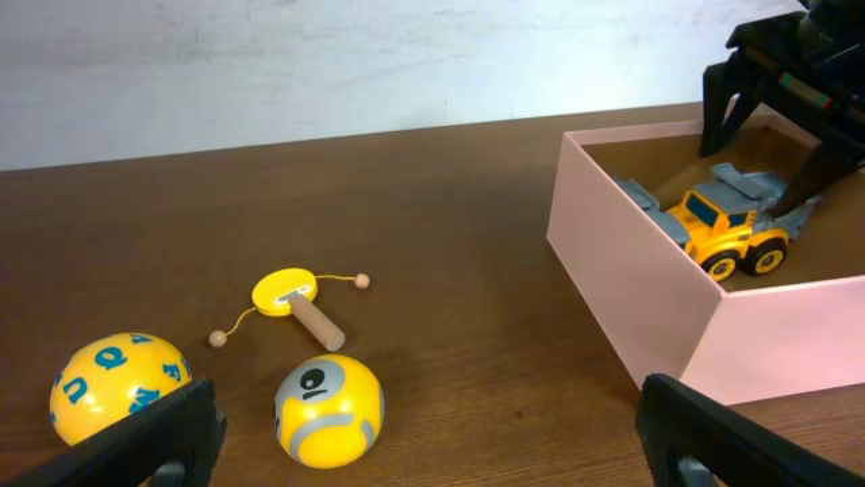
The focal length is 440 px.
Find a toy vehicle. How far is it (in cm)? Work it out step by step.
Pixel: (722, 227)
Edges: (715, 165), (731, 274)
Apparent size = sqrt((731 - 715)^2 + (274 - 165)^2) = 110 px
Actual size: about 8.5 cm
Depth = focal length * actual size / apparent size = 440 * 8.5 / 110 = 34.0 cm
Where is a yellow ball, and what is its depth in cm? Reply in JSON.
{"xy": [127, 369], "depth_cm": 22.3}
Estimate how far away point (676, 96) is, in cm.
67.1
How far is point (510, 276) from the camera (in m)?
0.364
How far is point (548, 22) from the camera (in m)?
0.570
